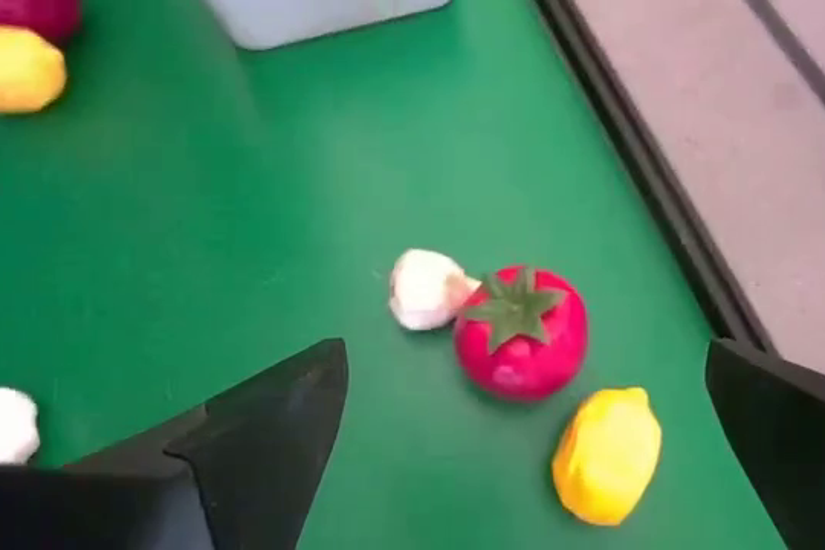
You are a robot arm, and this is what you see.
(1) Which way must the garlic bulb move to reach the yellow fruit at pixel (605, 456), left or right? Format: JSON
Solution: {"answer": "right"}
(2) Is the yellow fruit at pixel (605, 456) small enough across to fit between gripper fingers set to 1.4 in? Format: JSON
Solution: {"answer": false}
(3) Say whether the garlic bulb appears up or down from the yellow fruit at pixel (605, 456) in the image. Format: JSON
Solution: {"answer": "up"}
